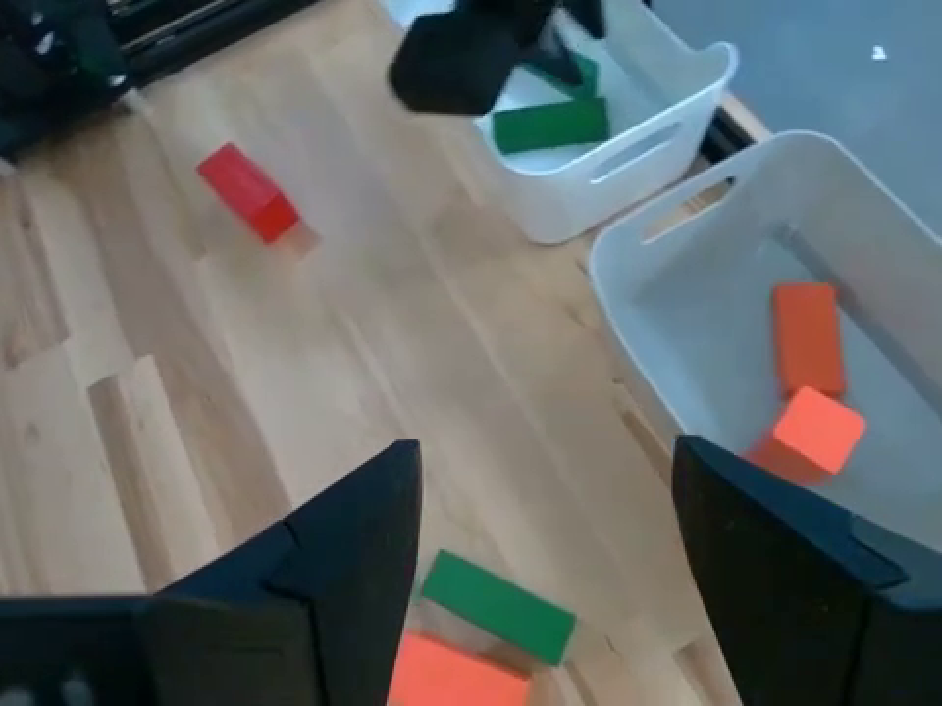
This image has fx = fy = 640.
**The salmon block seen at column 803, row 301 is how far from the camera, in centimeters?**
around 34.0 cm

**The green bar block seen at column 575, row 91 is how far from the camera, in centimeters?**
around 42.8 cm

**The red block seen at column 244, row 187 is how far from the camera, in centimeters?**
around 40.0 cm

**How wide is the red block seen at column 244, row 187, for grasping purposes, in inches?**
around 1.2 in

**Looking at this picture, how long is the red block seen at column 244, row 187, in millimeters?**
around 68 mm

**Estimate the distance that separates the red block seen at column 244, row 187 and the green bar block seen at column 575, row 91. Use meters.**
around 0.227 m

